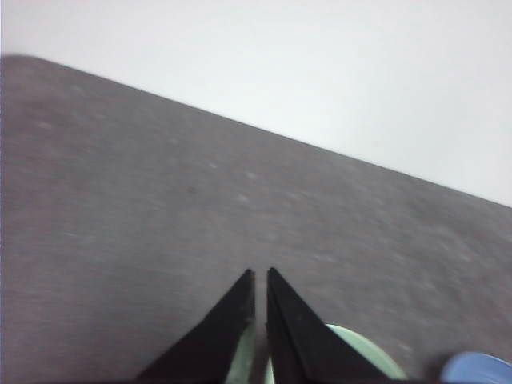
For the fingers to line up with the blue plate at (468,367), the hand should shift 0.23 meters right.
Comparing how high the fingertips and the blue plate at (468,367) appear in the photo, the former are higher.
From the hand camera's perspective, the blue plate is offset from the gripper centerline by 0.26 meters down.
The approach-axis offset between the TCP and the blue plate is 0.21 meters.
